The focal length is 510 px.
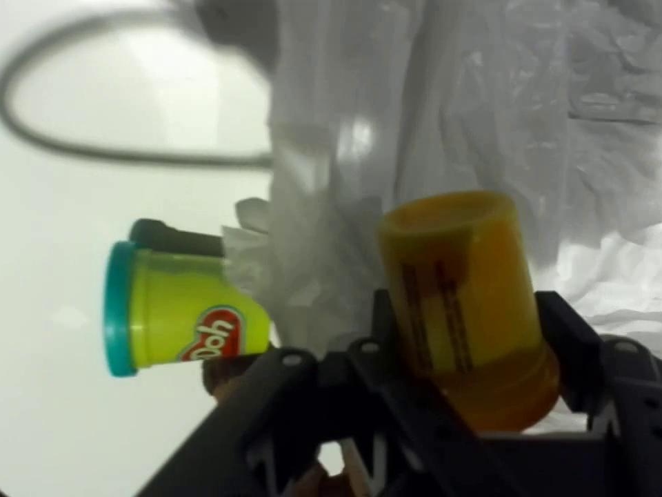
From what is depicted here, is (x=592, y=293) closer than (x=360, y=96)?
No

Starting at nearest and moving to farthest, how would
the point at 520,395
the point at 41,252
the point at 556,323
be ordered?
the point at 520,395
the point at 556,323
the point at 41,252

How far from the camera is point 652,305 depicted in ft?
0.746

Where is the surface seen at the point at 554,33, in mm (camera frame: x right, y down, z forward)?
(78, -75, 171)

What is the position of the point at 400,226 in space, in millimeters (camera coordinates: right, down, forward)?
(18, -6, 130)

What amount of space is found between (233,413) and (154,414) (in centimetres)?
19.6

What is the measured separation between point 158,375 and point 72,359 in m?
0.039

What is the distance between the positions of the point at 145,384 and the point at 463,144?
0.636 ft

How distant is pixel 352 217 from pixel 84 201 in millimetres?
107

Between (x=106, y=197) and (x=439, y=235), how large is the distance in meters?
0.142

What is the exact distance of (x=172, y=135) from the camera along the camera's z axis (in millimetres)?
195

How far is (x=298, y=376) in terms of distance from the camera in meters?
0.112

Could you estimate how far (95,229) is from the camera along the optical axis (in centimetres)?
21.4

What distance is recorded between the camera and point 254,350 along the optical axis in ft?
0.647

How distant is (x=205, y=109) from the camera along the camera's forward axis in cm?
19.0

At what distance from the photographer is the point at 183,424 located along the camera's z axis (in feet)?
0.918

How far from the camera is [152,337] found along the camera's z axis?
0.180 metres

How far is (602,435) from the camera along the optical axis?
96 mm

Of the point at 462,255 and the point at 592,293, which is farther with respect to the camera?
the point at 592,293

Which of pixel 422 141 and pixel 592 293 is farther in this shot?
pixel 592 293

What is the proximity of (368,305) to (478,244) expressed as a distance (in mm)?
60

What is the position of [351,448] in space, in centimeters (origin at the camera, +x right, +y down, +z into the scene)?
(0.5, 4.9, 12.4)

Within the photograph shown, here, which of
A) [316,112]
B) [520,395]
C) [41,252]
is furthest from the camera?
[41,252]
